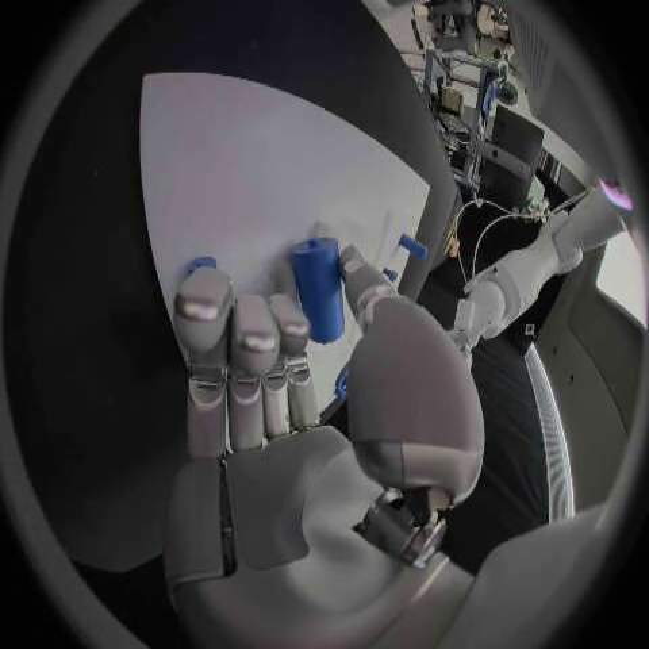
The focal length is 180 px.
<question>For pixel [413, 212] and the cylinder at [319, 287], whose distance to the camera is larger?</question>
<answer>Pixel [413, 212].</answer>
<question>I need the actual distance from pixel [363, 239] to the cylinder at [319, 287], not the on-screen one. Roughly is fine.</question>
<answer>9 cm.</answer>
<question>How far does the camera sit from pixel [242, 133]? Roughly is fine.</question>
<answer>7 cm.</answer>
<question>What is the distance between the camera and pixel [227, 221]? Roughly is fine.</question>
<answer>9 cm.</answer>
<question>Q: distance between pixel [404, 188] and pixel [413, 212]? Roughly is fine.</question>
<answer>7 cm.</answer>
